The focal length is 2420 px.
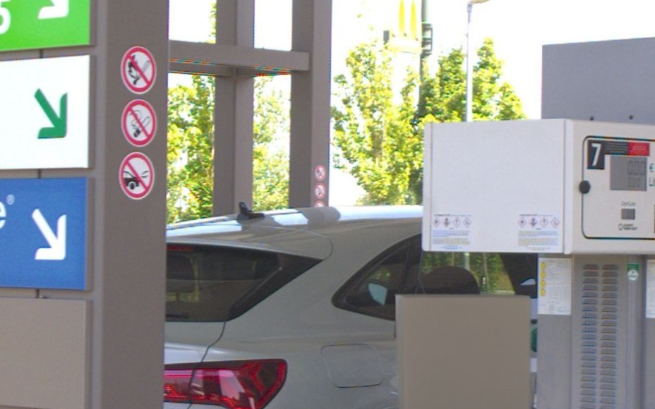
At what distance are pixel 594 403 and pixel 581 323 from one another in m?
0.25

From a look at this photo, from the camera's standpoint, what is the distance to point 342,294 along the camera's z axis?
814 centimetres

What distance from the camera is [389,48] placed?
1603 inches

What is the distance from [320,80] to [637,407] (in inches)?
350

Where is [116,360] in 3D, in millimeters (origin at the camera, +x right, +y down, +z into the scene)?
(-432, 318, 4941)

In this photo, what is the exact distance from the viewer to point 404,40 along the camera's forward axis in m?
40.7

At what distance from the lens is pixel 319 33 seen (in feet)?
51.6

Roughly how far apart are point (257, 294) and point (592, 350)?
4.59ft

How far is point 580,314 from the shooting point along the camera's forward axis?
712 centimetres

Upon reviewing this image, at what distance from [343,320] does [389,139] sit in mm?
32269

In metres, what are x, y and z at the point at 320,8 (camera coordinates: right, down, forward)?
(-0.05, -1.26, 15.70)

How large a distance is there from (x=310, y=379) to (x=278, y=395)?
138 mm

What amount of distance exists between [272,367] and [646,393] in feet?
4.54

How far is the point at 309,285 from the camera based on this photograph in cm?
800

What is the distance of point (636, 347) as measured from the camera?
693 cm

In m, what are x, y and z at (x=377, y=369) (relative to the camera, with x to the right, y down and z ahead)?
(0.16, 0.54, 7.98)

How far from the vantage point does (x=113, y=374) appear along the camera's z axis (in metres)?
4.95

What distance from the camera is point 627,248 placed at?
6545 mm
